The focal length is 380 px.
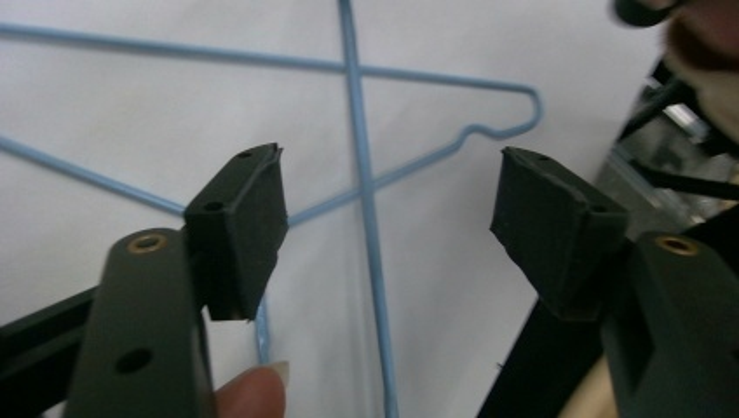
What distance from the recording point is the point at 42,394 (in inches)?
2.37

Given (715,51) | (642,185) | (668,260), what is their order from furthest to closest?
(642,185)
(715,51)
(668,260)

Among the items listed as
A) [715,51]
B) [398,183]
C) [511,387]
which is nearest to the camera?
[715,51]

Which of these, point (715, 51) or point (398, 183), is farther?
point (398, 183)

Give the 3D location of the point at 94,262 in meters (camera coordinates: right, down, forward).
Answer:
(-0.116, 0.023, 0.159)

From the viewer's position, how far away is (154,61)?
19.3 centimetres

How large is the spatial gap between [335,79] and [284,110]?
39mm

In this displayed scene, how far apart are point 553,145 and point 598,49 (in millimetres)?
118

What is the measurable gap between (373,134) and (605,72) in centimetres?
22.3

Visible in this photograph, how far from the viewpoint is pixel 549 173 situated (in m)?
0.092

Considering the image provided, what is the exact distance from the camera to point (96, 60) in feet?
0.605

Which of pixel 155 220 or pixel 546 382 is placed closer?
pixel 155 220

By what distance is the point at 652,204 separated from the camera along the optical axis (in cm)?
123.0

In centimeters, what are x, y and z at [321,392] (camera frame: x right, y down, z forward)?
(-2.1, 8.4, 17.1)

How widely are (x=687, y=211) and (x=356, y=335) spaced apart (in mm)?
1519

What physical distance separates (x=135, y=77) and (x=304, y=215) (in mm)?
109

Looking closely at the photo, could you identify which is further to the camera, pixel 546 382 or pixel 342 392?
pixel 546 382

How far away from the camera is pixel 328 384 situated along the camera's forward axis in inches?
6.82

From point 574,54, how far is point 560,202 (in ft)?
0.917

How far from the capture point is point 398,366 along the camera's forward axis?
0.611 feet

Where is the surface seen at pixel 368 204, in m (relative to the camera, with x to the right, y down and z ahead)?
(0.001, -0.002, 0.208)

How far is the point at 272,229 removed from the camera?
9.5 cm

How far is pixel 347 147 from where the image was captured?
21.5cm
